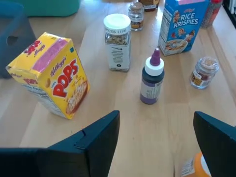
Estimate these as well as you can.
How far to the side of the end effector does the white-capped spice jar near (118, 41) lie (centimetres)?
5.2 cm left.

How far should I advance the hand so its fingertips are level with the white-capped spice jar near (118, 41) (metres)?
About 0.193 m.

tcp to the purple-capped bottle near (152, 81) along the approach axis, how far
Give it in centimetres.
About 13.8 cm.

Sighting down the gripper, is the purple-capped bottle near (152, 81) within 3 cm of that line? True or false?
True.

